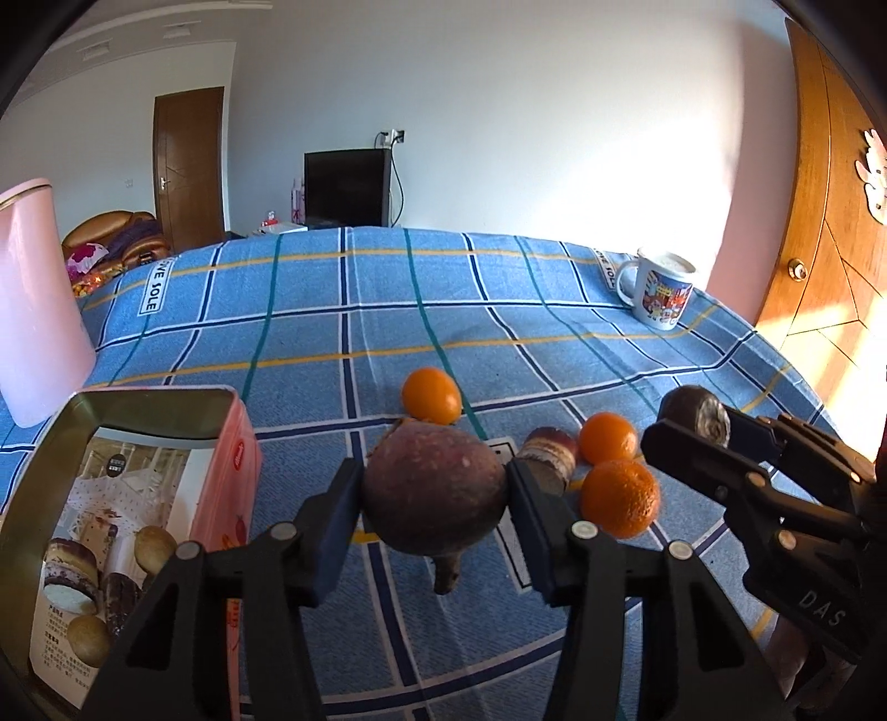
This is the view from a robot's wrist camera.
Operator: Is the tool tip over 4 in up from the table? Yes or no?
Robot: No.
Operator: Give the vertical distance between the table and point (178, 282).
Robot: Around 1.4 in.
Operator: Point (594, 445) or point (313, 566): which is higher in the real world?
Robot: Point (313, 566).
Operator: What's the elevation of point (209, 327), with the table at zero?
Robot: Around 0.0 in.
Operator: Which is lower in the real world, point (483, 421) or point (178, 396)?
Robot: Point (483, 421).
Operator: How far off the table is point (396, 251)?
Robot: Around 1.7 in.
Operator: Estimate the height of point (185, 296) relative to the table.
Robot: Around 1.0 in.
